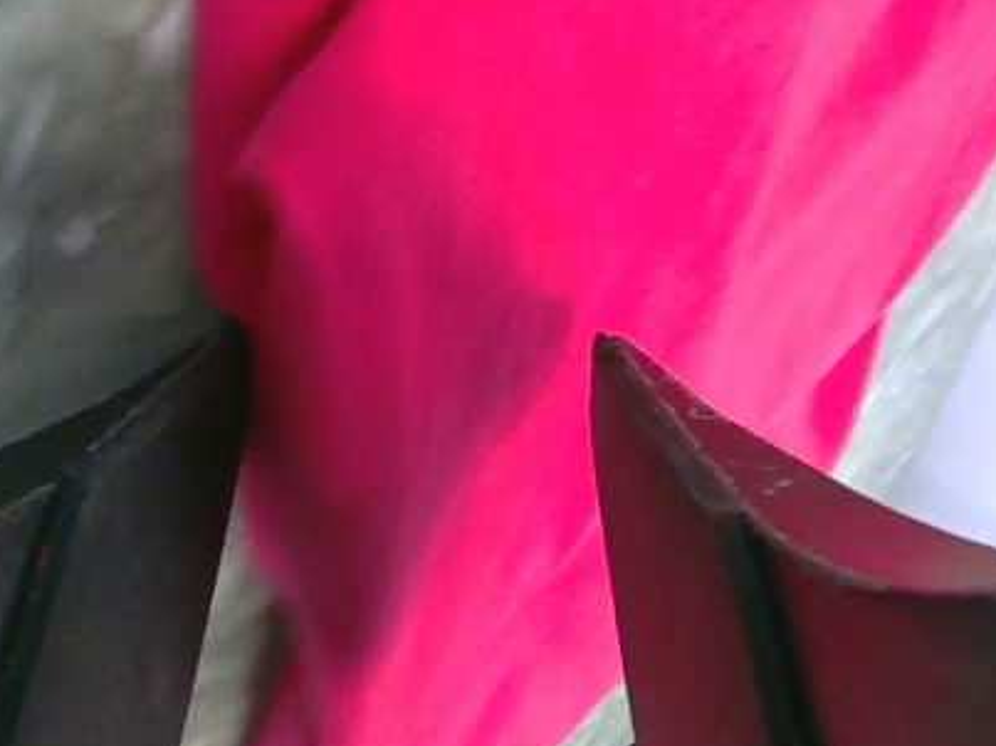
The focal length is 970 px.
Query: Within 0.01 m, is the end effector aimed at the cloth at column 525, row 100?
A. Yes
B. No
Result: B.
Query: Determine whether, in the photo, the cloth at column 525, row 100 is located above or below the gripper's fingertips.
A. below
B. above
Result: B.
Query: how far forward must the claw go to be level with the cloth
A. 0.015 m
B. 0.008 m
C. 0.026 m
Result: C.
